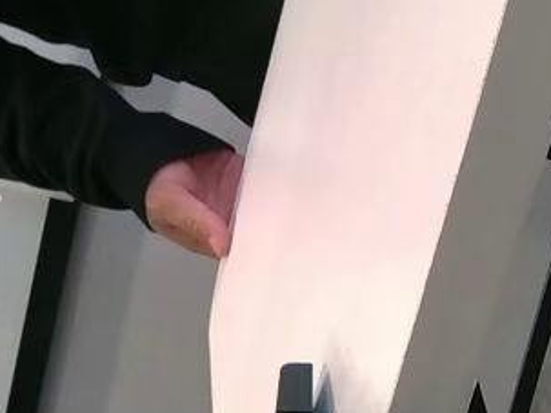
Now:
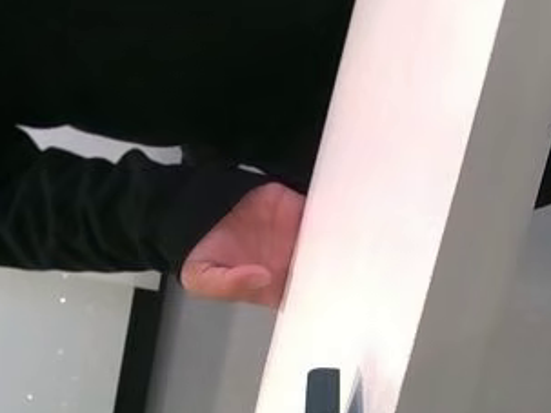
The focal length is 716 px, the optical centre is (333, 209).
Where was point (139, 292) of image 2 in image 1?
[54, 202]
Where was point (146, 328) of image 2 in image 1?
[60, 238]
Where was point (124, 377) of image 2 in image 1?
[36, 284]
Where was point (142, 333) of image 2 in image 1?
[55, 243]
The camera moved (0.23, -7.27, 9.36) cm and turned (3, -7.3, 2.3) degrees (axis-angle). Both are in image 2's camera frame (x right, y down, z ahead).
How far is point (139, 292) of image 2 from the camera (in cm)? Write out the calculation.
Same point in image 1: (54, 202)
Lens distortion: small
With the camera's turn undone = (54, 202) rotated by (-3, 7.3, -2.3) degrees = (155, 248)
Parallax in y = 248 − 292 = -44 px
Pixels from centre = 248 − 209 = 39 px
Depth = (focal length × move down − pixels from centre × move ahead) ÷ parallax = (716 × (-7.27) − 39 × 9.36) ÷ (-44) = (-5205.32 − 365.04) ÷ (-44) = -5570.36 ÷ (-44) = 126.6 cm
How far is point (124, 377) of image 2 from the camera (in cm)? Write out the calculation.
Same point in image 1: (36, 284)
Lens distortion: small
With the camera's turn undone = (36, 284) rotated by (-3, 7.3, -2.3) degrees = (140, 328)
Parallax in y = 328 − 377 = -49 px
Pixels from centre = 328 − 209 = 119 px
Depth = (focal length × move down − pixels from centre × move ahead) ÷ parallax = (716 × (-7.27) − 119 × 9.36) ÷ (-49) = (-5205.32 − 1113.84) ÷ (-49) = -6319.16 ÷ (-49) = 129.0 cm
